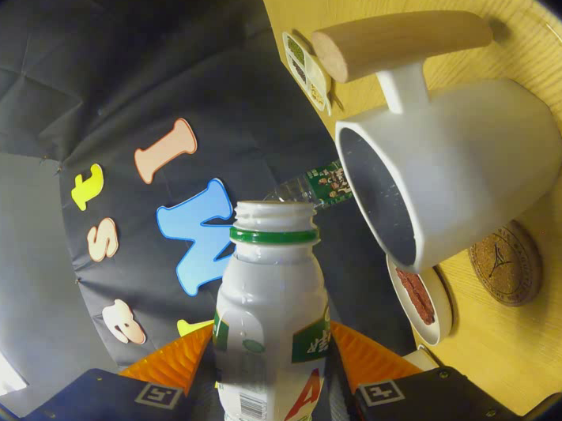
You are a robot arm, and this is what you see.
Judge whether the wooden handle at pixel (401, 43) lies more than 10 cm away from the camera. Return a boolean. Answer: False
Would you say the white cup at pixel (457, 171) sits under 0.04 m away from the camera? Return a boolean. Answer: False
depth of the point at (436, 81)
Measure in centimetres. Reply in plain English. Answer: From where the picture was taken, the point at (436, 81) is about 12.0 cm away.
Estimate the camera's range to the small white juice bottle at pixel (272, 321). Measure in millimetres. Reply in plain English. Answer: The z-distance from the camera to the small white juice bottle at pixel (272, 321) is 85 mm.
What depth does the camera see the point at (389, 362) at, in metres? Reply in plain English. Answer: The point at (389, 362) is at a depth of 0.082 m.
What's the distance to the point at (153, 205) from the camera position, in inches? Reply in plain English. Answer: The depth of the point at (153, 205) is 34.4 in.
